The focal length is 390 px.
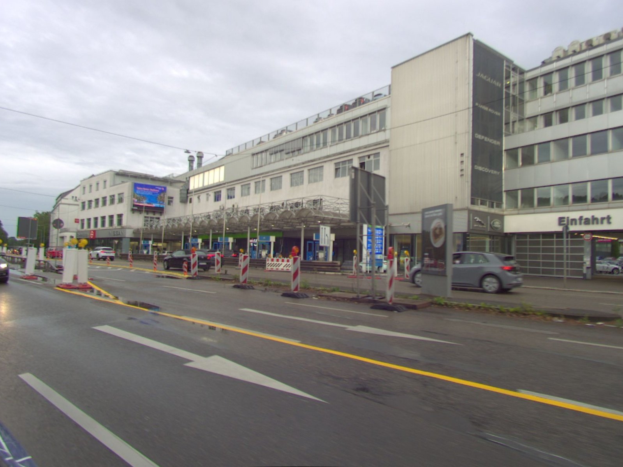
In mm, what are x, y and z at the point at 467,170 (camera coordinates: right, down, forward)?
(12271, -4834, 31104)

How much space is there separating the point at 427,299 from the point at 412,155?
27.0 metres

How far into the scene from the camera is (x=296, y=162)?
1925 inches

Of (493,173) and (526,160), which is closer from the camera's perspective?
(493,173)

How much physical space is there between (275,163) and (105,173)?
44188 millimetres

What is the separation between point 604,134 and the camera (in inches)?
1189

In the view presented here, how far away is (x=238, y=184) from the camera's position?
59.9m

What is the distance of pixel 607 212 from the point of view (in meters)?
28.1

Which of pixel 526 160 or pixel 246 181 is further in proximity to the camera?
pixel 246 181

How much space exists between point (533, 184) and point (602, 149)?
20.3ft

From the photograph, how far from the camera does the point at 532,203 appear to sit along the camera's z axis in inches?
1439

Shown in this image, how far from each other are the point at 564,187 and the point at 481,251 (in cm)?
2272

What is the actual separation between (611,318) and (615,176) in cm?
2579

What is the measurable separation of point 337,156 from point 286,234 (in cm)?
1204

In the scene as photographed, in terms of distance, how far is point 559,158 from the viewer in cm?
3106

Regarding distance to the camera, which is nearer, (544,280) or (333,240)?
(544,280)

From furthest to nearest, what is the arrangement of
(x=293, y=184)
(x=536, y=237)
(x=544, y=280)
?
(x=293, y=184) > (x=536, y=237) > (x=544, y=280)

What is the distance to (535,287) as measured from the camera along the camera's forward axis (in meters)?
13.6

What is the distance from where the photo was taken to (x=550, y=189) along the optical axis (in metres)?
32.8

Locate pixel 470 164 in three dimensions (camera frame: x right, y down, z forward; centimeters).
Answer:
(1283, -546, 3173)

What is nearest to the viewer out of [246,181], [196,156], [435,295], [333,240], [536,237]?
[435,295]

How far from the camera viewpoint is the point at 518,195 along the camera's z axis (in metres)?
36.1

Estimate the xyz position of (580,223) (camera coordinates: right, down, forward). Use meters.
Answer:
(19.91, -0.70, 29.42)
